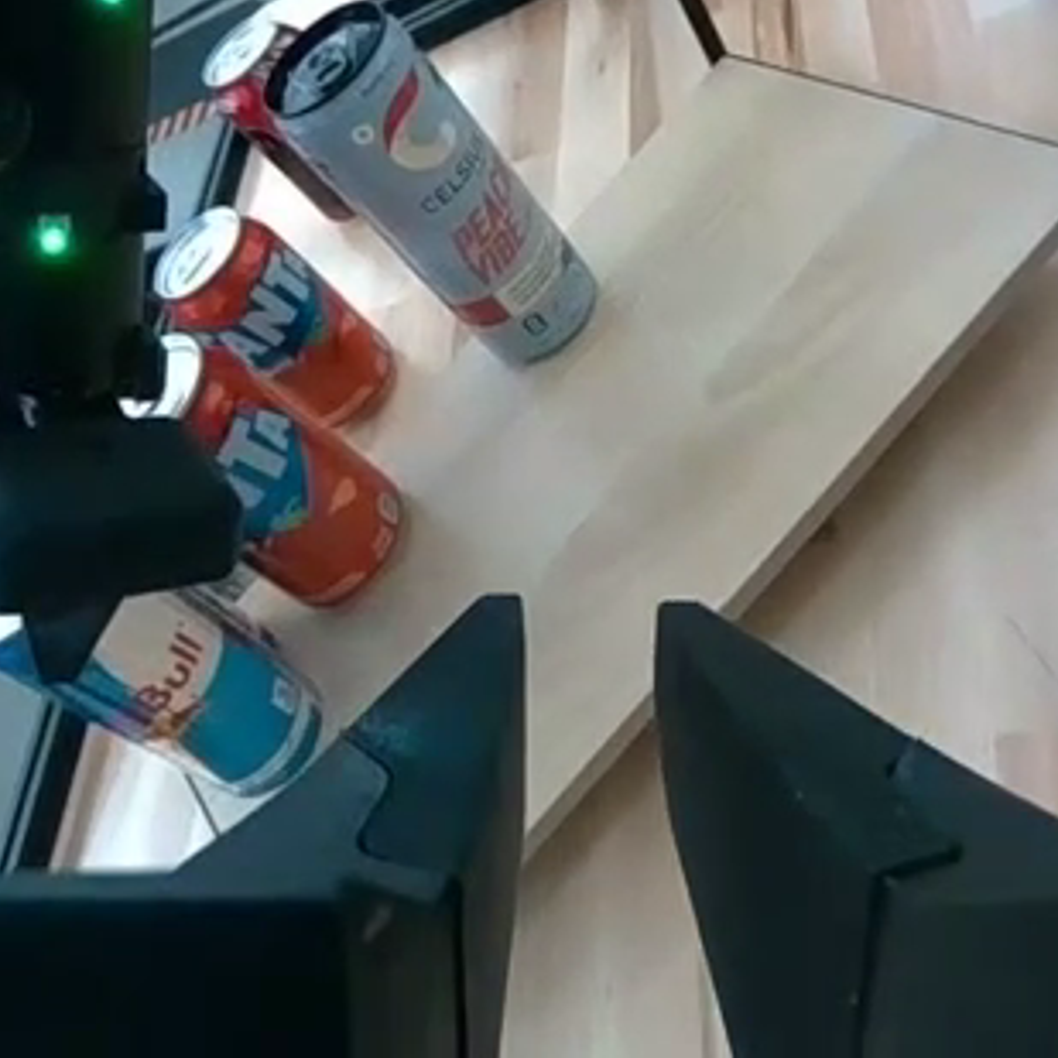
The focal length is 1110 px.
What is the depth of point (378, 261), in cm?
66.6
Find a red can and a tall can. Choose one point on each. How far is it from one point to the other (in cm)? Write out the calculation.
Red can: pixel (248, 292), depth ≈ 52.5 cm
Tall can: pixel (378, 118), depth ≈ 38.3 cm
Offset in the image plane ≈ 8.6 cm
Depth offset = 52.5 - 38.3 = 14.2 cm
Straight-line distance = sqrt(offset in the image plane^2 + depth offset^2) = sqrt(8.6^2 + 14.2^2) = 16.6 cm
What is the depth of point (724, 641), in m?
0.094
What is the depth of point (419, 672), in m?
0.086
